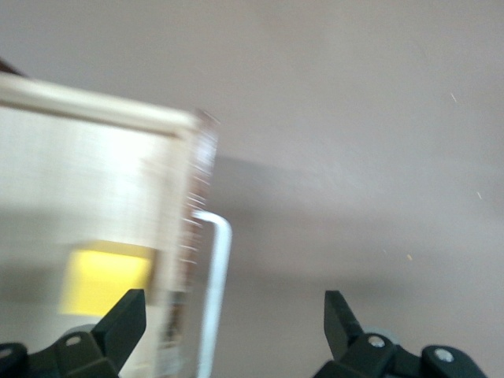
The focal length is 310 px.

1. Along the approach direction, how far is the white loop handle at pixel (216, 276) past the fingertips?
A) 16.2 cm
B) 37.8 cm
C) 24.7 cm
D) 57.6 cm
C
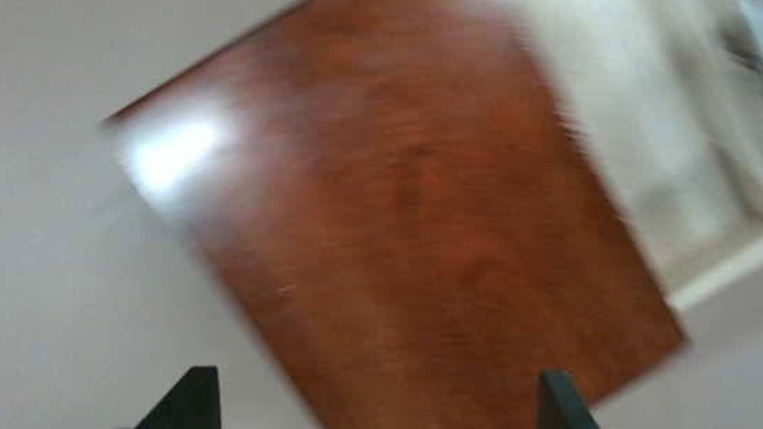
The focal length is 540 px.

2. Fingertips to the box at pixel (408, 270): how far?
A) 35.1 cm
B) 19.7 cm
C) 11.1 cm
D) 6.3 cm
B
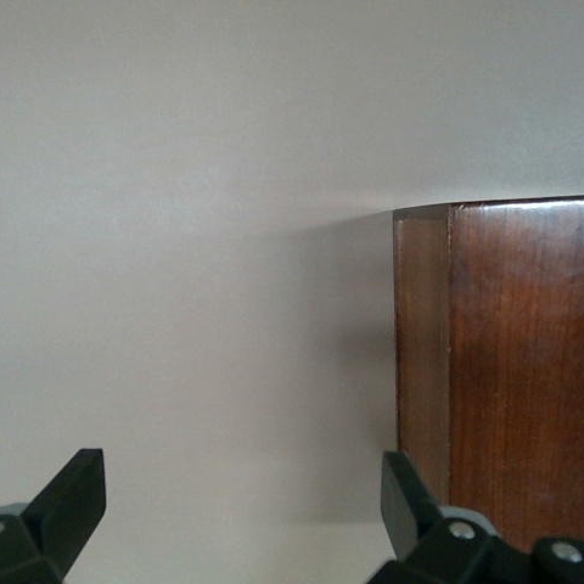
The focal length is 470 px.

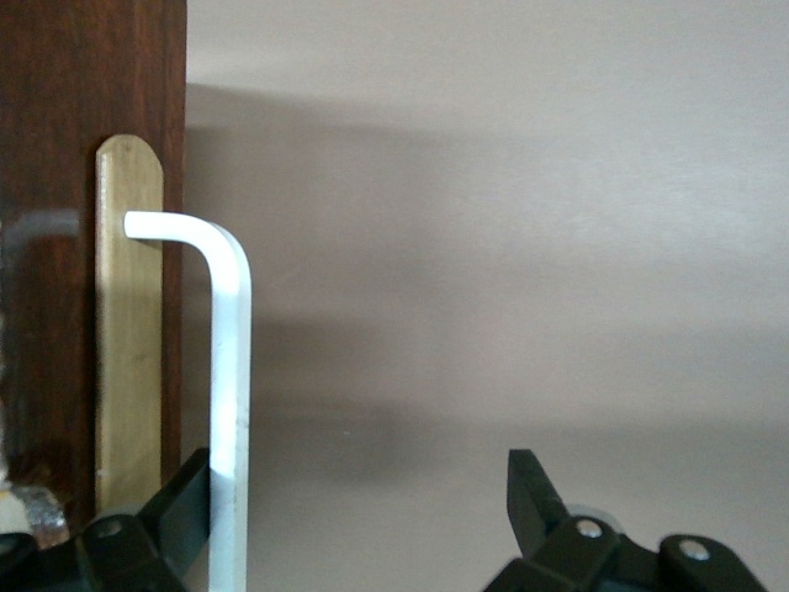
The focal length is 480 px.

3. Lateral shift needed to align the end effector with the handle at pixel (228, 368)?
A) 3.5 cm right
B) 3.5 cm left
B
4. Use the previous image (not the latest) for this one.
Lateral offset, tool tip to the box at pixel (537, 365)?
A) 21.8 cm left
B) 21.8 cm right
B
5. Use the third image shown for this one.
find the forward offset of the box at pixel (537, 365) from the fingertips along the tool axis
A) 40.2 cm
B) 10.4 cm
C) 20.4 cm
C
